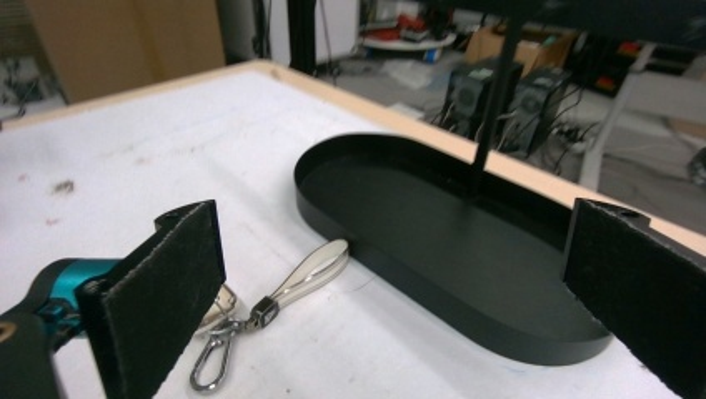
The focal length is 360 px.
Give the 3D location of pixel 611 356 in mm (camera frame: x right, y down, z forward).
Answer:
(170, 104, 236)

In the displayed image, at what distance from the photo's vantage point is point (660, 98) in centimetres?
150.8

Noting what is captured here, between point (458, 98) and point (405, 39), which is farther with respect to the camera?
point (405, 39)

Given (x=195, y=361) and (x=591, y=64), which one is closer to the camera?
(x=195, y=361)

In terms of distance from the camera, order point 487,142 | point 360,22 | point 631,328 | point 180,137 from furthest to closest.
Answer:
point 360,22
point 180,137
point 487,142
point 631,328

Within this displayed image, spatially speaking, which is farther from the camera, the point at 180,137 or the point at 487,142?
the point at 180,137

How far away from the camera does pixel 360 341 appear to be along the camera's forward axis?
0.24 metres

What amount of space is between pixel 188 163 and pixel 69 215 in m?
0.12

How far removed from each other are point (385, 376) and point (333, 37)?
8.207 ft

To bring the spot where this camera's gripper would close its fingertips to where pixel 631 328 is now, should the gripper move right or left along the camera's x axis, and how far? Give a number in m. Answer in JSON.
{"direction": "right", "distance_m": 0.048}

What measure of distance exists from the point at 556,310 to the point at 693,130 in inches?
105.86

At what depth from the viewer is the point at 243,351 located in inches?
9.00

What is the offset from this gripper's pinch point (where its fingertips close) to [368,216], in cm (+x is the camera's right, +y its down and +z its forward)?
(0.6, 1.0, 22.2)

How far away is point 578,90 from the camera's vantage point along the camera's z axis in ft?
7.92

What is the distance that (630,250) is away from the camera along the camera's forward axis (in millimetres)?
74

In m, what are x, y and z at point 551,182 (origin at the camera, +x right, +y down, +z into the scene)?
(0.239, -0.020, 0.432)

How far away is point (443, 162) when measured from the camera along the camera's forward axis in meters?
0.38

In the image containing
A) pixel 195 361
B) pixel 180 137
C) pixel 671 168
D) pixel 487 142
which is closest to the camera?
pixel 195 361

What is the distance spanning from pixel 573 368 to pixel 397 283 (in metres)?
0.12

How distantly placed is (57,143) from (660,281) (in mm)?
543

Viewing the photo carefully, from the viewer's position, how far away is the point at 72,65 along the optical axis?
142.7cm

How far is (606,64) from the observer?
2.21 meters

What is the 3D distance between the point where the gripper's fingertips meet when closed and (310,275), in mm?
166

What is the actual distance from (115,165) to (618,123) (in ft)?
8.50

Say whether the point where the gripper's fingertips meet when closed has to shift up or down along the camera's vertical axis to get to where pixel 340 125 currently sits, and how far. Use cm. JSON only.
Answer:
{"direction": "up", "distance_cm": 10.3}

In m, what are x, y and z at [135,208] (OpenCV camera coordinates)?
(-0.200, 0.009, 0.332)

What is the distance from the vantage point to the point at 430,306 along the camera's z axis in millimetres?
254
